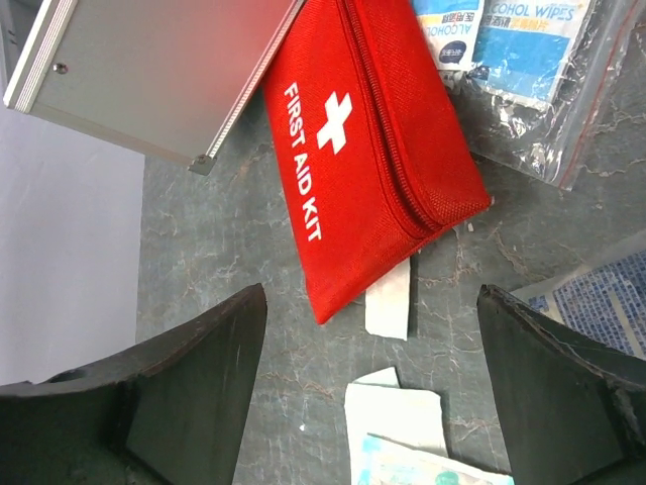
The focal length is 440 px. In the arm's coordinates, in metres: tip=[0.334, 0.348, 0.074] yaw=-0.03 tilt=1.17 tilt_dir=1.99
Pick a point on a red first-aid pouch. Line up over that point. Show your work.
Red first-aid pouch: at (382, 181)
Going straight down, the gripper lands at: (473, 290)
Error right in the picture ≈ -0.022 m
Error up in the picture ≈ 0.047 m
Picture right, in the arm's axes = (cos(yaw), sin(yaw)) = (cos(-0.03), sin(-0.03)) = (1.000, -0.030)
Picture up, in the arm's axes = (-sin(yaw), cos(yaw)) = (0.030, 1.000)
Move = error right · picture right + error up · picture up = -0.022 · (1.000, -0.030) + 0.047 · (0.030, 1.000) = (-0.021, 0.048) m
Goal = tip + move = (0.334, 0.348) + (-0.021, 0.048) = (0.313, 0.396) m
Length of the move = √((-0.021)² + 0.048²) = 0.052 m
Lined up already (within 0.02 m)? 0.052 ≥ 0.02, so no
